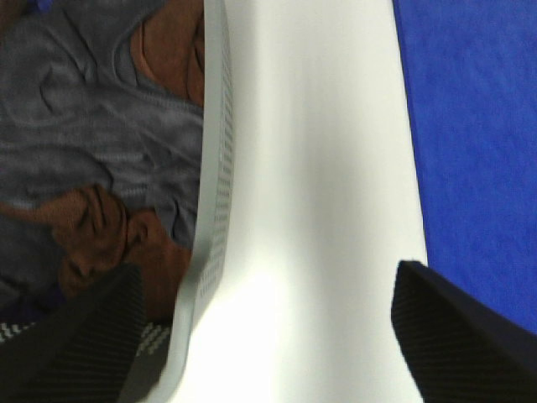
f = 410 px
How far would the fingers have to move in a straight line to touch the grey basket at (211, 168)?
13.8 centimeters
